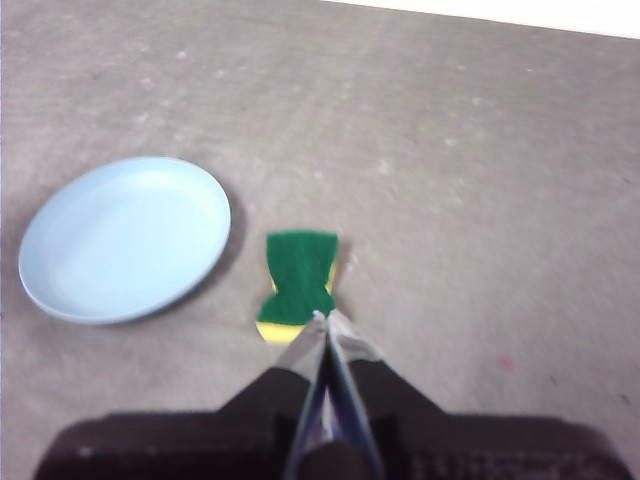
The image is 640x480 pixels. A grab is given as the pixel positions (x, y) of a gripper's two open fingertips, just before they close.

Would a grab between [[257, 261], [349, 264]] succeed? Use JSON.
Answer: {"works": true}

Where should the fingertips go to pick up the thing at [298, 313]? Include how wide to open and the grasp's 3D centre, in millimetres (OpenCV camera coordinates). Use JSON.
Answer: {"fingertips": [[260, 293], [345, 294]], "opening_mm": 77, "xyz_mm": [-23, 50, 407]}

